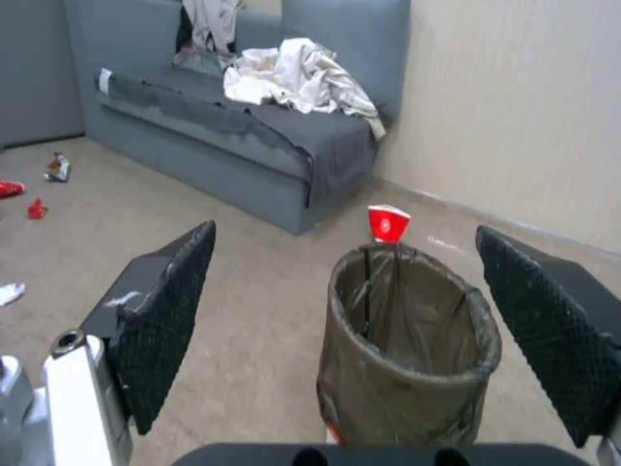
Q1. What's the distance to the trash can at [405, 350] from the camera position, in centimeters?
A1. Around 61.2 centimeters.

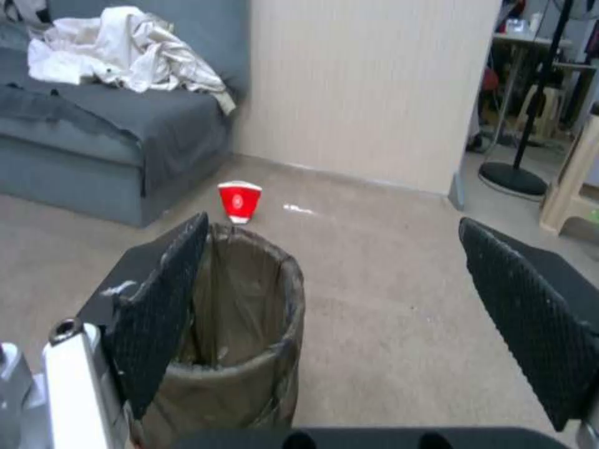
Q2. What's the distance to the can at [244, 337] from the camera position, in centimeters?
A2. Around 56.4 centimeters.

